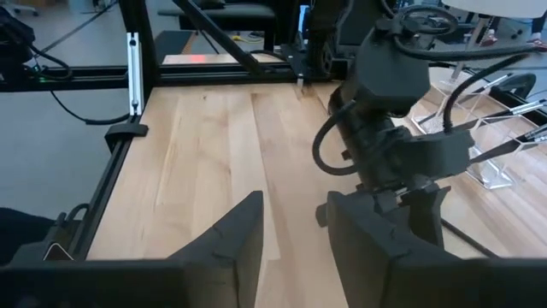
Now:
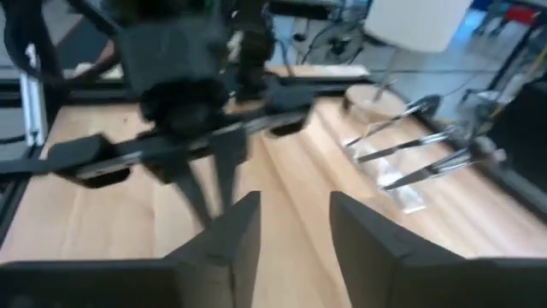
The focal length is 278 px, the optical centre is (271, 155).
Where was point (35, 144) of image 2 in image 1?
[136, 113]
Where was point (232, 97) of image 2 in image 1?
[299, 78]
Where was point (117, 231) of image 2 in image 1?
[200, 182]
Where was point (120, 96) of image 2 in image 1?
[200, 78]
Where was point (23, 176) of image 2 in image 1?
[127, 138]
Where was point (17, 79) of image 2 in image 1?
[122, 66]
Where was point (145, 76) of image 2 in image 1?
moved
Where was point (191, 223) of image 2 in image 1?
[263, 181]
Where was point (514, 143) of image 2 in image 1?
out of view
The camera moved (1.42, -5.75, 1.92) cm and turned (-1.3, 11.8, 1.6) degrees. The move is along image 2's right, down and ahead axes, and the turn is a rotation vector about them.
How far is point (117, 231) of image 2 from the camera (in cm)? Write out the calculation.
Match in image 1: (200, 182)
Lens distortion: small
With the camera's turn undone = (200, 182) rotated by (1.3, -11.8, -1.6) degrees = (136, 180)
Shift in y = 180 − 231 = -51 px
Pixels from centre = 180 − 155 = 25 px
Depth = (focal length × move down − pixels from centre × move ahead) ÷ shift = (278 × (-5.75) − 25 × 1.92) ÷ (-51) = (-1598.5 − 48) ÷ (-51) = -1646.5 ÷ (-51) = 32.3 cm
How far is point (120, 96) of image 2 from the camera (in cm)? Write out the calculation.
Match in image 1: (200, 78)
Lens distortion: small
With the camera's turn undone = (200, 78) rotated by (1.3, -11.8, -1.6) degrees = (131, 68)
Shift in y = 68 − 96 = -28 px
Pixels from centre = 68 − 155 = -87 px
Depth = (focal length × move down − pixels from centre × move ahead) ÷ shift = (278 × (-5.75) − (-87) × 1.92) ÷ (-28) = (-1598.5 − (-167.04)) ÷ (-28) = -1431.46 ÷ (-28) = 51.1 cm
